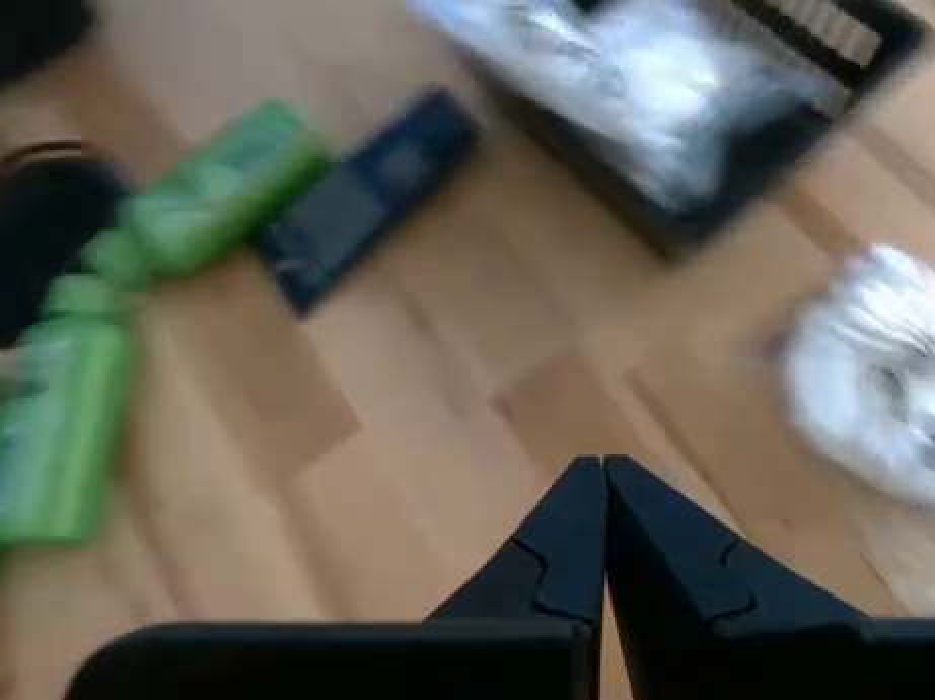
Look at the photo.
(1) Which side of the black basket at 852,39 would you tap to send it toward the middle of the picture, left or right?
Solution: right
(2) Of the two sideways gaps around the green bottle at 63,408, is the gap to the left border the larger one?
Solution: no
